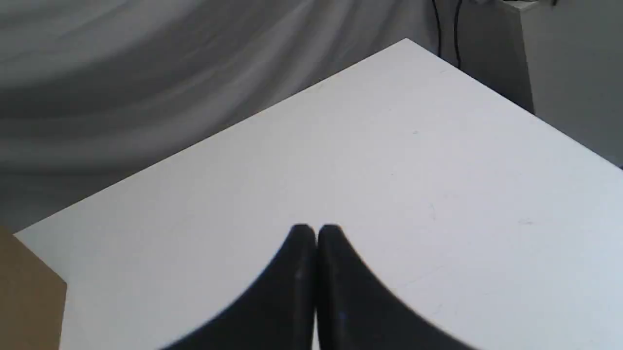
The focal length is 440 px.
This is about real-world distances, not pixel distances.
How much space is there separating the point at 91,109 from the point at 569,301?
3.735ft

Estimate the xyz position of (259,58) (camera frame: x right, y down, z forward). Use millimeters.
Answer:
(-149, -244, 1152)

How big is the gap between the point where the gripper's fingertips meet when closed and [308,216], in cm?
30.4

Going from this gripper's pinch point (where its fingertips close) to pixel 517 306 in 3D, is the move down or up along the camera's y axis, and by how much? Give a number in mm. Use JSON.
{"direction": "down", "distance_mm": 67}

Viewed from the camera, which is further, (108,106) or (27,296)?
(108,106)

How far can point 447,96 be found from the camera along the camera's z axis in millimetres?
490

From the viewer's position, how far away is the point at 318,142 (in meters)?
0.517

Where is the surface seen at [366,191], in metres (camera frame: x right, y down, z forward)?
(0.047, 0.037, 0.418)

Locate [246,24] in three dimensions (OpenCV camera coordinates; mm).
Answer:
(-175, -319, 1106)

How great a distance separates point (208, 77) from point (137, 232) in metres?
0.694

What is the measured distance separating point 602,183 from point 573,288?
0.310ft

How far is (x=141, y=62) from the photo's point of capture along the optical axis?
43.22 inches

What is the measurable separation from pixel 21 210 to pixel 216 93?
633 millimetres

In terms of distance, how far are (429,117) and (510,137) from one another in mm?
93

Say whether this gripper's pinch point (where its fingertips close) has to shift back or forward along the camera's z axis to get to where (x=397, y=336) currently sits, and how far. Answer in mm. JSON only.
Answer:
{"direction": "back", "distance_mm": 56}

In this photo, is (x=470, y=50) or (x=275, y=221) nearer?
(x=275, y=221)

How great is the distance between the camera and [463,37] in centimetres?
111.9

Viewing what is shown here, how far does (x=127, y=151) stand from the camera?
1195 millimetres

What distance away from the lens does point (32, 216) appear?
1.238m

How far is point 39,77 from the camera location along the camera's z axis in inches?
42.42

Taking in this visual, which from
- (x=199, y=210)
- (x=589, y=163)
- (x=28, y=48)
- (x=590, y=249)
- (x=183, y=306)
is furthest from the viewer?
(x=28, y=48)

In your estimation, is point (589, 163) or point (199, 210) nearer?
point (589, 163)

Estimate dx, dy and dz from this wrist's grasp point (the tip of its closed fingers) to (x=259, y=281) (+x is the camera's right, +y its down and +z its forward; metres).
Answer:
(-0.011, -0.005, -0.036)

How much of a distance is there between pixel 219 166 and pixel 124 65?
26.63 inches

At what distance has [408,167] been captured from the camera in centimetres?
42.2

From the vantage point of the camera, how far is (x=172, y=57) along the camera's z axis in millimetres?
1106

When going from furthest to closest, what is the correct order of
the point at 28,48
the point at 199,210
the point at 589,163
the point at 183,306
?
the point at 28,48 > the point at 199,210 > the point at 183,306 > the point at 589,163
